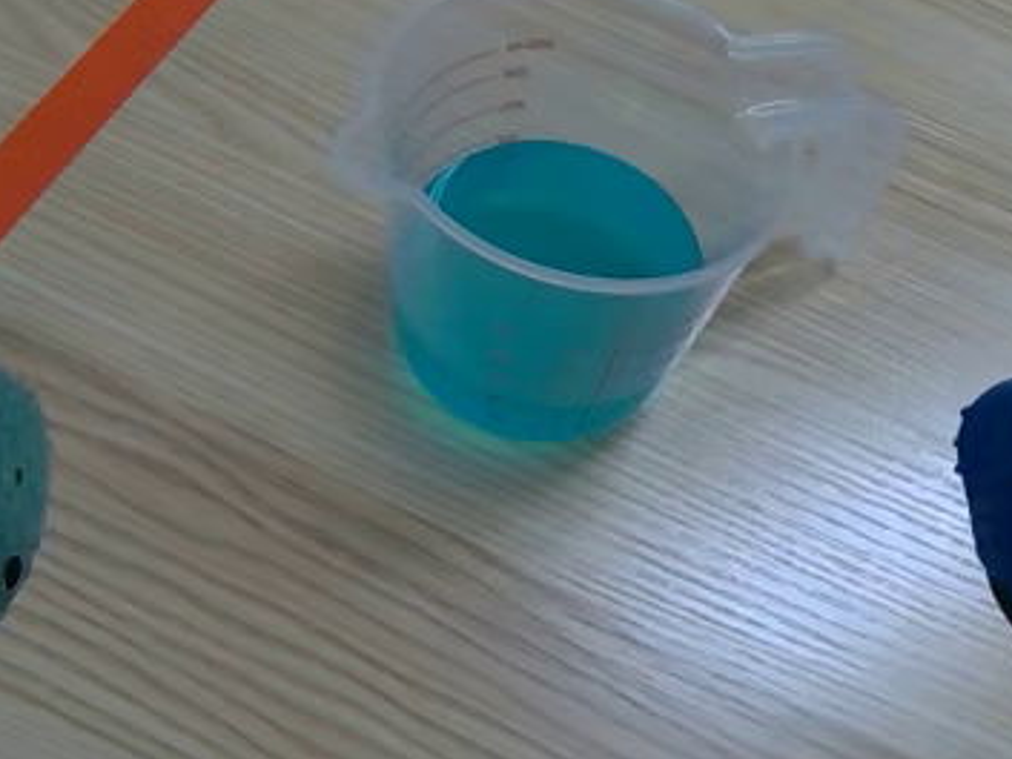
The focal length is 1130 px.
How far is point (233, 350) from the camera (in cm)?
29.7
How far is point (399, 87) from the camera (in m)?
0.242
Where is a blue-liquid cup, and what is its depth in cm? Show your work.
Pixel: (566, 210)
Edge pixels: (394, 307), (751, 38)
Size in pixels = sqrt((751 - 394)^2 + (307 - 38)^2) = 447 px
Real size ≈ 10.6 cm
Distance = focal length * real size / size in pixels = 1130 * 10.6 / 447 = 26.8 cm
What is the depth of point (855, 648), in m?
0.290
